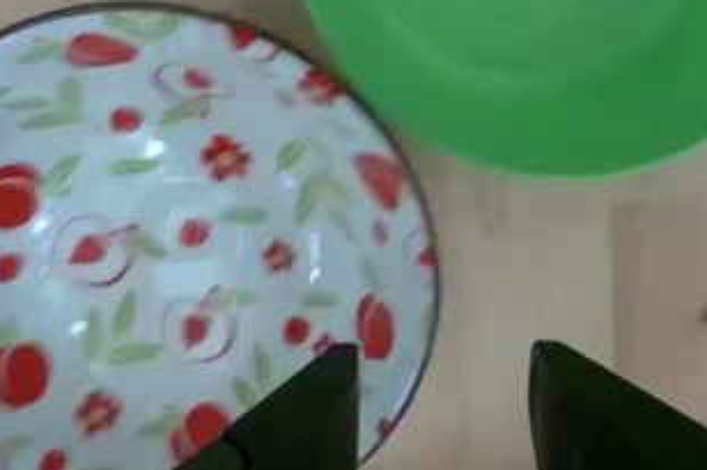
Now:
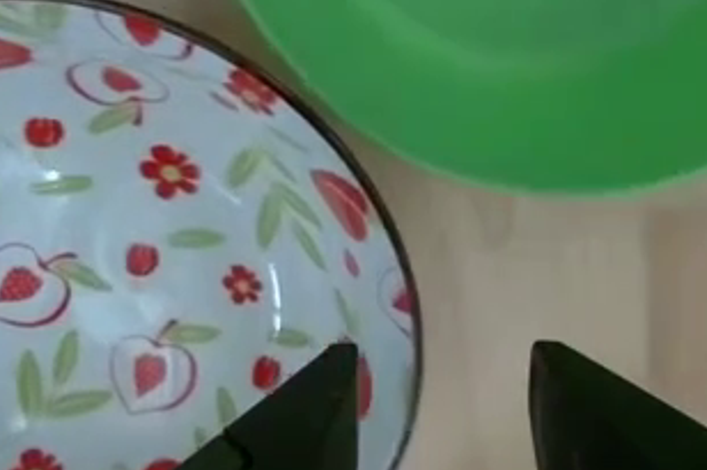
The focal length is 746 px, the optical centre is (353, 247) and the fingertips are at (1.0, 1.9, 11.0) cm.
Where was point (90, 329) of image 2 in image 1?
[147, 290]
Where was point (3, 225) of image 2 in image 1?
[83, 198]
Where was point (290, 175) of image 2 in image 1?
[331, 160]
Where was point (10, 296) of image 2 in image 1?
[81, 259]
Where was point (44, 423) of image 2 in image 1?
[107, 367]
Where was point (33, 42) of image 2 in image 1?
[143, 44]
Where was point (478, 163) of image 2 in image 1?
[488, 151]
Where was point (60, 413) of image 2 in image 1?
[120, 361]
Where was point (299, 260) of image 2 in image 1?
[331, 234]
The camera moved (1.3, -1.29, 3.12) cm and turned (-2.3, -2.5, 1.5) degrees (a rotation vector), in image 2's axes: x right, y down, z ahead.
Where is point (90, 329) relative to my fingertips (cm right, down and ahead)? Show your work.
In image 1: (147, 290)
Lens distortion: small
With the camera's turn undone = (147, 290) rotated by (2.3, 2.5, -1.5) degrees = (183, 265)
Shift in x = 183 - 90 = 93 px
Pixels from centre = 183 - 353 = -170 px
Depth = (focal length · move right - pixels from centre · move ahead) / shift = (746 · 1.3 - (-170) · 3.12) / 93 = (969.8 - (-530.4)) / 93 = 1500.2 / 93 = 16.1 cm
Right of the camera = (x - centre x) · depth / focal length = (90 - 353) · 16.1 / 746 = -5.7 cm
Down from the camera = (y - centre y) · depth / focal length = (329 - 247) · 16.1 / 746 = 1.8 cm
Offset = (right, down, depth) - fingertips = (-5.7, 1.8, 16.1) - (1.0, 1.9, 11.0) = (-6.7, -0.1, 5.1) cm
Between the fingers? no
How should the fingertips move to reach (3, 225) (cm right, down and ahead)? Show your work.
In image 1: (83, 198)
Lens distortion: small
With the camera's turn undone = (83, 198) rotated by (2.3, 2.5, -1.5) degrees = (117, 175)
Shift in x = 117 - 3 = 114 px
Pixels from centre = 117 - 353 = -236 px
Depth = (focal length · move right - pixels from centre · move ahead) / shift = (746 · 1.3 - (-236) · 3.12) / 114 = (969.8 - (-736.32)) / 114 = 1706.12 / 114 = 15.0 cm
Right of the camera = (x - centre x) · depth / focal length = (3 - 353) · 15.0 / 746 = -7.0 cm
Down from the camera = (y - centre y) · depth / focal length = (225 - 247) · 15.0 / 746 = -0.4 cm
Offset = (right, down, depth) - fingertips = (-7.0, -0.4, 15.0) - (1.0, 1.9, 11.0) = (-8.0, -2.3, 4.0) cm
Between the fingers? no
